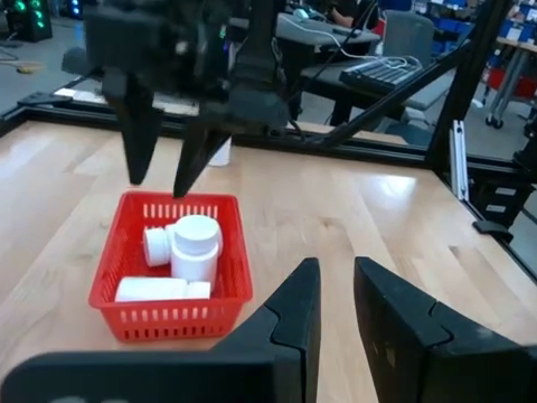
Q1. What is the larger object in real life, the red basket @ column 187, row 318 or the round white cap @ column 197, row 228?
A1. The red basket.

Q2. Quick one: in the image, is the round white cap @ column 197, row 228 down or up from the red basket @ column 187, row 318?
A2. Up.

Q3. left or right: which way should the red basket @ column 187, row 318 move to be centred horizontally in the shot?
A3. Right.

